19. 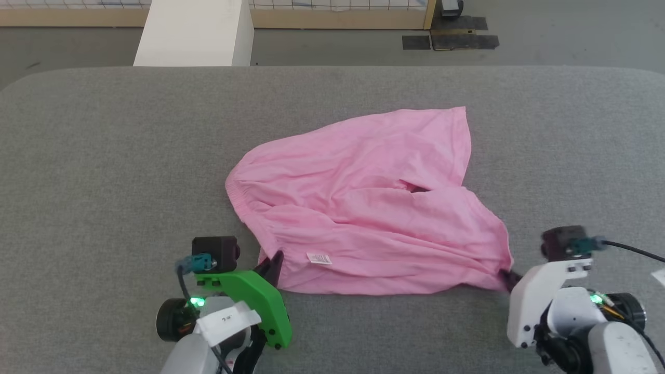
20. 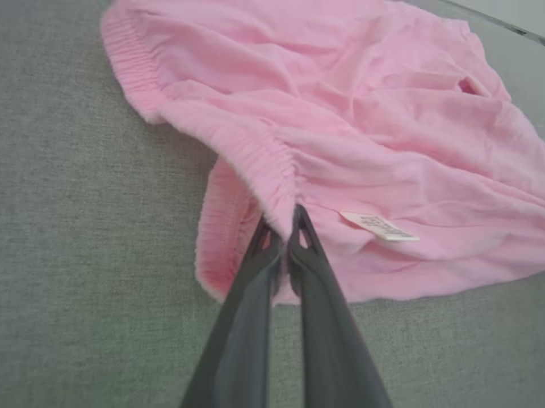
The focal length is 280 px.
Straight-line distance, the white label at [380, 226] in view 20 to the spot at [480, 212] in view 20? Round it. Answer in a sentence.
The real-world distance between the white label at [380, 226] in view 20 and the spot at [480, 212] in view 20 is approximately 0.08 m.
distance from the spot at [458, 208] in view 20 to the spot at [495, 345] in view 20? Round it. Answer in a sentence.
The Euclidean distance from the spot at [458, 208] in view 20 to the spot at [495, 345] in view 20 measures 0.09 m.
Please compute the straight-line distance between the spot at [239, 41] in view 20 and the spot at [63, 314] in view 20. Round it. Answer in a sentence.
In the real scene, the spot at [239, 41] in view 20 and the spot at [63, 314] in view 20 are separated by 0.17 m, point to point.
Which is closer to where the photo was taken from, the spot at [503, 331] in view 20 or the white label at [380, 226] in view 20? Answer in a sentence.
In the depth comparison of the spot at [503, 331] in view 20 and the white label at [380, 226] in view 20, the closer one is the white label at [380, 226] in view 20.
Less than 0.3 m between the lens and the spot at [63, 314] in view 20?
yes
